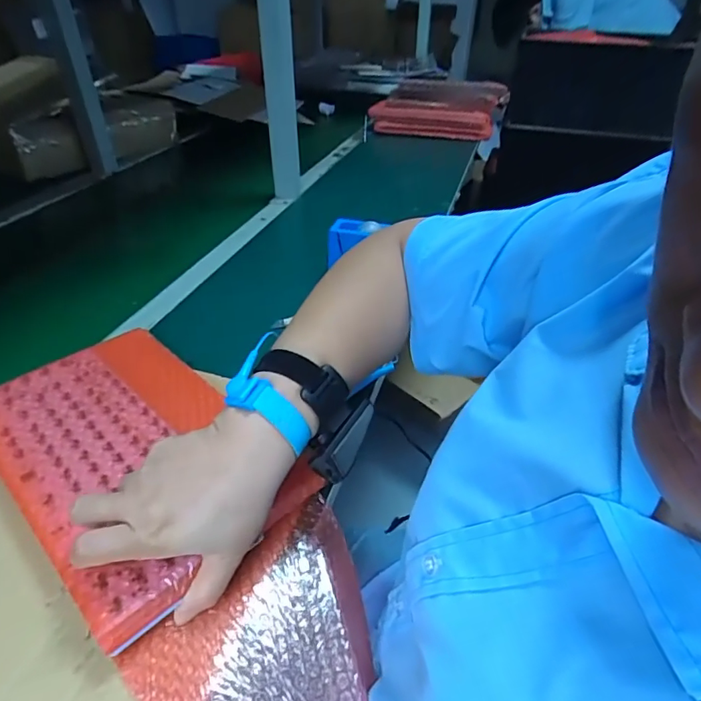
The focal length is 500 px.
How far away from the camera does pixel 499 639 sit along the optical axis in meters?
0.22

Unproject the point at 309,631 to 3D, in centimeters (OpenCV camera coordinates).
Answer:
(-2.9, 19.7, 34.7)

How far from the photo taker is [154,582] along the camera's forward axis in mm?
333

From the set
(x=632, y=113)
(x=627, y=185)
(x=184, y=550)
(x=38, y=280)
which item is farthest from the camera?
(x=632, y=113)

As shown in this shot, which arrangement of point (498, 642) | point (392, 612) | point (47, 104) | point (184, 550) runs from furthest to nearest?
point (47, 104) > point (392, 612) > point (184, 550) > point (498, 642)

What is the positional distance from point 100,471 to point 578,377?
369 mm

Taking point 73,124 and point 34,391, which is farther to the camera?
point 73,124

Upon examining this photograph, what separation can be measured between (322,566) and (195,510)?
11.8 centimetres

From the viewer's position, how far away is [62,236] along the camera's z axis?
813 millimetres

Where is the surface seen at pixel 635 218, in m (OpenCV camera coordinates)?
(0.150, -0.070, 0.262)

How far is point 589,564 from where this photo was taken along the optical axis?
0.21 meters

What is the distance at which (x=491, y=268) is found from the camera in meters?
0.35

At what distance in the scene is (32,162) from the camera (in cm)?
103.4

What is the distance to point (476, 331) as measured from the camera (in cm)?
35.6

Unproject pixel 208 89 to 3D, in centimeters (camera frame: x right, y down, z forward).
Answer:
(-42.3, -77.6, 147.6)

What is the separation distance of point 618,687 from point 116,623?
284 mm

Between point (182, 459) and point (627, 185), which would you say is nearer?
point (627, 185)

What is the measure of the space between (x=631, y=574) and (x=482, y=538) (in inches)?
3.30

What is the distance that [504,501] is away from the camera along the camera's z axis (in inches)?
9.92

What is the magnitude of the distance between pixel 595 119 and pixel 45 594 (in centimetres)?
177.5

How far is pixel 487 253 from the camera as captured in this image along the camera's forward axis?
0.36 meters

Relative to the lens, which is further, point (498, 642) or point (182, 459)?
point (182, 459)

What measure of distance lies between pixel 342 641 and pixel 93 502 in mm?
195
